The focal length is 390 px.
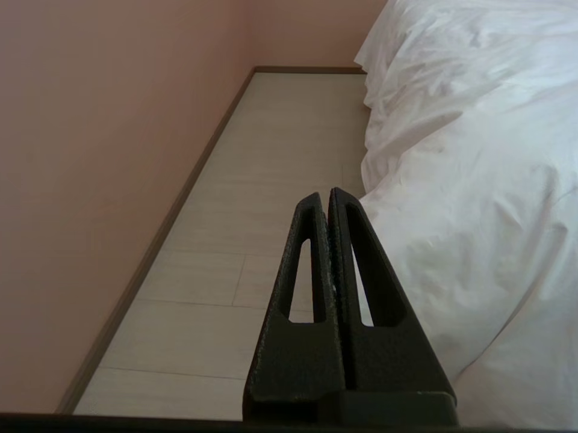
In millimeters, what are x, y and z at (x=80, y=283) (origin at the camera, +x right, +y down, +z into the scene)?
(-431, 140, 809)

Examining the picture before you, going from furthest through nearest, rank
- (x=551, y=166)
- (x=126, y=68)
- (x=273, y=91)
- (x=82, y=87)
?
1. (x=273, y=91)
2. (x=126, y=68)
3. (x=82, y=87)
4. (x=551, y=166)

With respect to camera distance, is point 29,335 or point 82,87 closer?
point 29,335

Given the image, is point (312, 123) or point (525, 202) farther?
point (312, 123)

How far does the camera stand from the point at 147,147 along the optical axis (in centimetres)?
108.1

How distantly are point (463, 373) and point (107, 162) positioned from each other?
32.10 inches

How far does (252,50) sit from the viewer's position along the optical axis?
8.009 feet

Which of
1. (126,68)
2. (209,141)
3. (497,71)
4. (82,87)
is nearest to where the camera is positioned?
(497,71)

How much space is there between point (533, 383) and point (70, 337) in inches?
31.41

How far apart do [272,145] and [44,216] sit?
1.15 meters

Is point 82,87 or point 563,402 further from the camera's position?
point 82,87

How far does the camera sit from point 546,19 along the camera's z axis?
0.85 meters

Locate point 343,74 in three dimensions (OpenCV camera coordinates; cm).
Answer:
(35.4, -91.9, 253.1)

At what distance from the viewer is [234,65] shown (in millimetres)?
2009

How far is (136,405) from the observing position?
2.576 feet

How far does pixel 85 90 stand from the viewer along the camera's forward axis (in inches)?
31.34

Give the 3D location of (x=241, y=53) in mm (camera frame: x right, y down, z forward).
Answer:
(-261, -892, 2150)

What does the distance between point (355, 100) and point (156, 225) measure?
1404 mm

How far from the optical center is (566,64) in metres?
0.59

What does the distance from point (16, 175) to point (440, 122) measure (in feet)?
2.17

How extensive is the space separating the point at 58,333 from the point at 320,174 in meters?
1.04

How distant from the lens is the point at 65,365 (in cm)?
77.1

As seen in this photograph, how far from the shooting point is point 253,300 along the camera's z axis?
1001 millimetres
